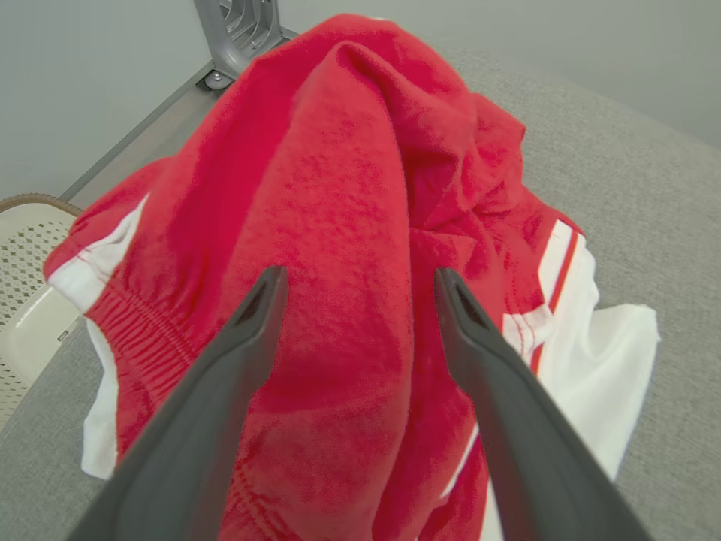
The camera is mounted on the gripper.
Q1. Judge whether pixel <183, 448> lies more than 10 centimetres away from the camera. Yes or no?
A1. No.

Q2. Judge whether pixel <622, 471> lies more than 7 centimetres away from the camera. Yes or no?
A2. Yes.

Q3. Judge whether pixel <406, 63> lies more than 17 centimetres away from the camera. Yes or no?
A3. No.

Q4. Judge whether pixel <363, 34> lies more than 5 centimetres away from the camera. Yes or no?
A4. Yes.

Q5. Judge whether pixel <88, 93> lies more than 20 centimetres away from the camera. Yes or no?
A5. Yes.

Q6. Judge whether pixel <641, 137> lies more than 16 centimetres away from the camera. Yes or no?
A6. Yes.

